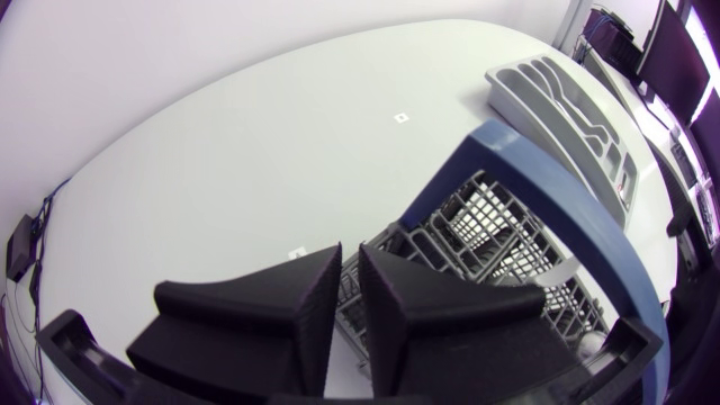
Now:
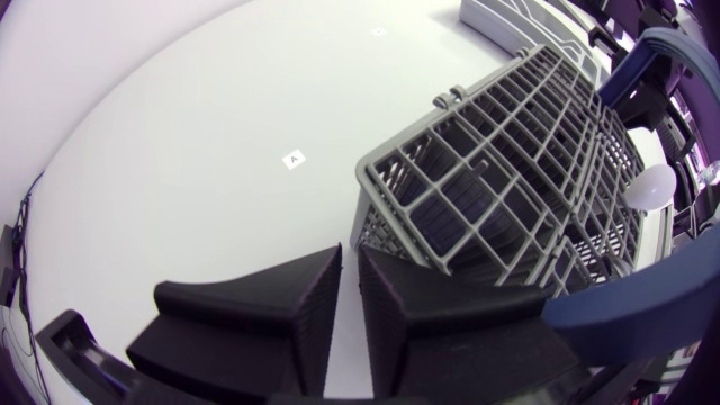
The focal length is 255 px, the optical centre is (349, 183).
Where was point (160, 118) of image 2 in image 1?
[186, 174]
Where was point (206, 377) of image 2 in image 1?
on the gripper
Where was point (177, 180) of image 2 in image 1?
[197, 243]
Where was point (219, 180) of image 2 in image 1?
[234, 255]
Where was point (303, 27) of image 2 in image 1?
[328, 100]
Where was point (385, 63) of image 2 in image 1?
[400, 157]
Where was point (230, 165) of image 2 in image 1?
[244, 243]
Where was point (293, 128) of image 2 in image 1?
[303, 220]
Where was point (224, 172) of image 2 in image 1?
[239, 248]
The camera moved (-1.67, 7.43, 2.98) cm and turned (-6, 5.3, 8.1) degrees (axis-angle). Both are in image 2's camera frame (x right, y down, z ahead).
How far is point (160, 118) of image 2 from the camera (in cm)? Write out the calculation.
Same point in image 1: (186, 174)
Lens distortion: too large to triangulate
Depth ≈ 25.4 cm
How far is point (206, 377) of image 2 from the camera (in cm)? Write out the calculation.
Same point in image 1: it moves with the camera, so can't triangulate
Depth ≈ 2.8 cm
